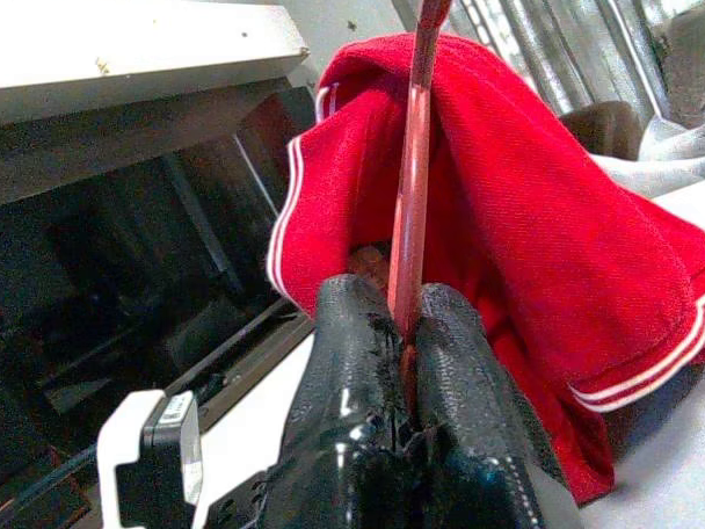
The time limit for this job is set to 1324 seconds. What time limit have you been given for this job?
The time limit is 1324 seconds.
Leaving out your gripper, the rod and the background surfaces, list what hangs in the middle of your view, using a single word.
Cloth
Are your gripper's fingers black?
Yes, they are black.
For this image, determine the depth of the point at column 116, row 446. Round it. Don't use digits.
seventeen centimetres
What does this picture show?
Black gripper fingers are closed around a thin reddish-brown rod, with a red cloth item trimmed in white stripes behind it and a dark glossy panel to the left.
